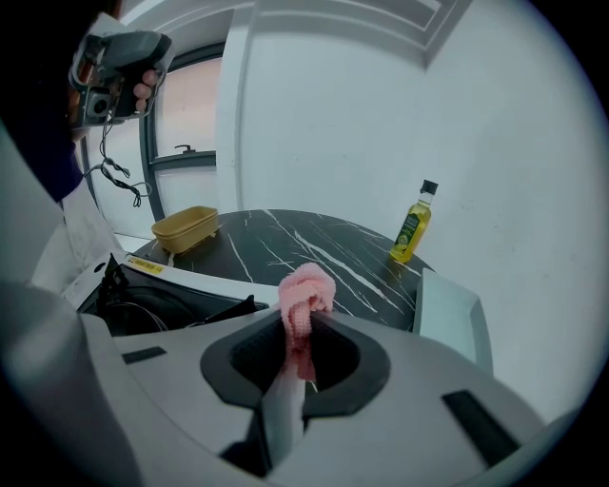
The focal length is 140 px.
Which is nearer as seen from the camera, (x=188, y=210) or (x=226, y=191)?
(x=188, y=210)

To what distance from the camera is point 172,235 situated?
242 mm

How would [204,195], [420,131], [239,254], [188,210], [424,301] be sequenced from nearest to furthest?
[424,301], [239,254], [188,210], [420,131], [204,195]

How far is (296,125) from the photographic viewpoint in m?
0.586

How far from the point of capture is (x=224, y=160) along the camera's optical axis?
2.021ft

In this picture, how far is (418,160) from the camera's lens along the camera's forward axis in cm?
60.7

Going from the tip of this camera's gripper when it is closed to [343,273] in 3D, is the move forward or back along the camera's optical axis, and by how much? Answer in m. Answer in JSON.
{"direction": "forward", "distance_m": 0.175}

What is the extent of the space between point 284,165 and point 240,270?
60.8 cm

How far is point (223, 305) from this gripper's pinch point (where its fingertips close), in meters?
0.062

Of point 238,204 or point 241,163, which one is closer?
point 241,163

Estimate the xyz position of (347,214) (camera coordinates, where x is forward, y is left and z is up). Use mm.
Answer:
(797, -259, 145)

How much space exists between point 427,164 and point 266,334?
3.205 feet

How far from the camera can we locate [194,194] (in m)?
0.976

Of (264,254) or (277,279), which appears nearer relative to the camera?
(277,279)

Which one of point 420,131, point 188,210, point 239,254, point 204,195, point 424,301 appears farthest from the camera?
point 204,195

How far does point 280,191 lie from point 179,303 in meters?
0.719

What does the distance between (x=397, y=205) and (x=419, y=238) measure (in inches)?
22.87

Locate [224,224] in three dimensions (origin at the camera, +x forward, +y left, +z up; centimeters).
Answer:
(41.1, 24.2, 4.8)

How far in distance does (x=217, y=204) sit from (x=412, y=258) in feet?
4.030

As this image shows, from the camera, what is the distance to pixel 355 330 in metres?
0.067

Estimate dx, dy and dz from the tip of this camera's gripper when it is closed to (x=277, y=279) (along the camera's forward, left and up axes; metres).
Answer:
(0.146, 0.039, -0.018)

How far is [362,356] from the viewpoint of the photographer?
0.047m

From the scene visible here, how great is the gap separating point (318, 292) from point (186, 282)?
133 mm

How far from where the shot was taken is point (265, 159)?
665 mm

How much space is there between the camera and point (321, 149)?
2.106 ft

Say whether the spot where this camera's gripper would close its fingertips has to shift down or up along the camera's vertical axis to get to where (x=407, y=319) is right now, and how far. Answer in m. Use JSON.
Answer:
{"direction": "down", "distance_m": 0.081}

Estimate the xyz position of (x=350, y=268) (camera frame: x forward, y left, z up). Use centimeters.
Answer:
(29.6, -10.3, -6.2)
